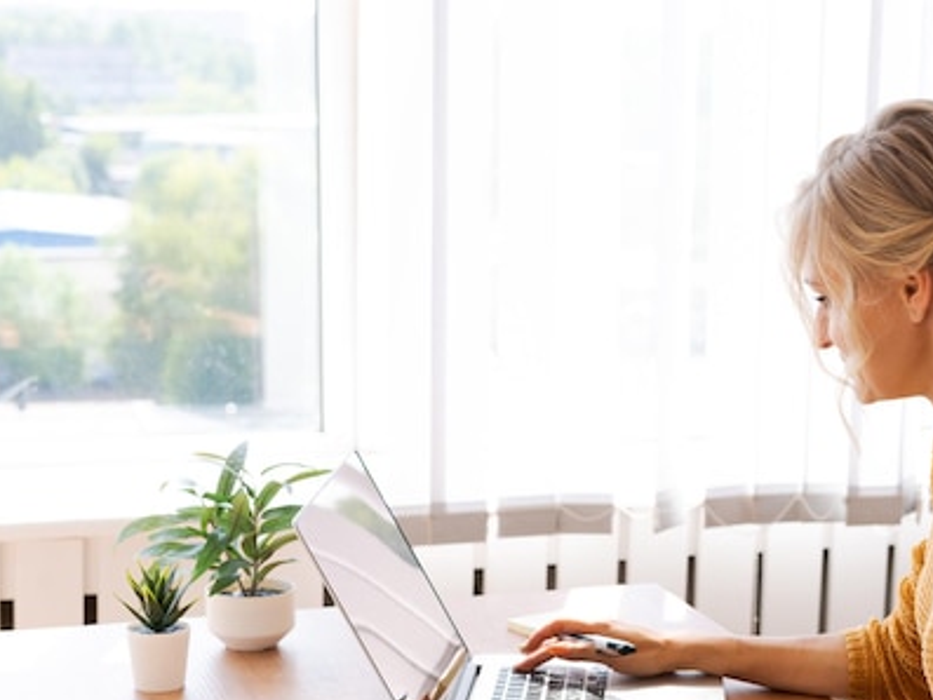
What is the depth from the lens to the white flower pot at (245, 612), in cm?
202.3
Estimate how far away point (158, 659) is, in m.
1.885
